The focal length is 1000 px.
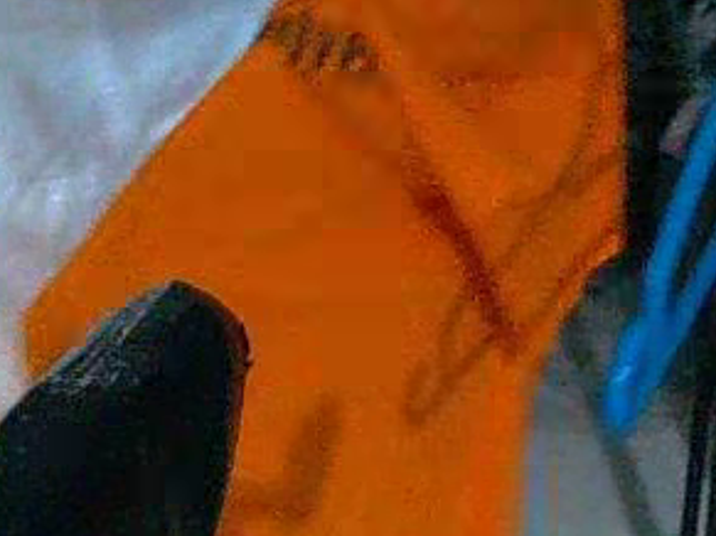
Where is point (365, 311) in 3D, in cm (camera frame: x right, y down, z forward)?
(0.4, 1.7, 39.2)

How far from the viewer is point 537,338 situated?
1.465ft

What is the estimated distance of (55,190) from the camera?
16.96 inches

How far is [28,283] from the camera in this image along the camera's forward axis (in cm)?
42.1

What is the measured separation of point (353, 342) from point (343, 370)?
11 millimetres

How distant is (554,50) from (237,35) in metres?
0.150

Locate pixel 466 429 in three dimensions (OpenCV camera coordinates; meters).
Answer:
(0.049, 0.072, 0.440)

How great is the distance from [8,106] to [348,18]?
147 millimetres

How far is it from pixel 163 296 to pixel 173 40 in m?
0.377

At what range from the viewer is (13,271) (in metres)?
0.417

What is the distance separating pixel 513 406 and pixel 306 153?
16.2 centimetres

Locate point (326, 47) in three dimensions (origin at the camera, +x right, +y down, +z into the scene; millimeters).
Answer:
(-10, -79, 367)

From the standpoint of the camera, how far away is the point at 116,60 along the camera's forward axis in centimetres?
44.4

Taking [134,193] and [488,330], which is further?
[488,330]

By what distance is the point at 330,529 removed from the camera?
39.6cm

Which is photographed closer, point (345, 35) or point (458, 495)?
point (345, 35)

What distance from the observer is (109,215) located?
34.0 cm

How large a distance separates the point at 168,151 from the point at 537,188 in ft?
0.481

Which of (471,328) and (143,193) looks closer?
(143,193)

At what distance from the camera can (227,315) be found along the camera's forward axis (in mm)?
103

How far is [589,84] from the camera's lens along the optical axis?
409 millimetres
